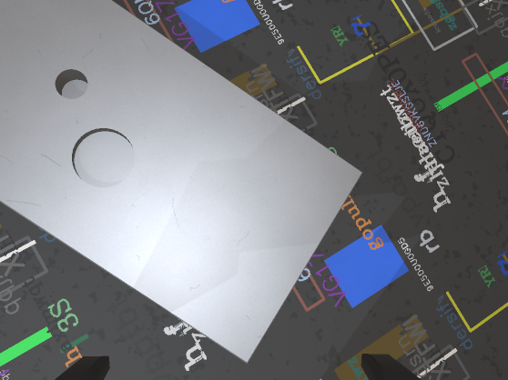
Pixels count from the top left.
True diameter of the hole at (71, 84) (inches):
0.5 inches
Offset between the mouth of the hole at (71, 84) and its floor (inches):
0.4 inches
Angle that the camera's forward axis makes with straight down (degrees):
16 deg
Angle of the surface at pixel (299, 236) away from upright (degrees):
90 deg
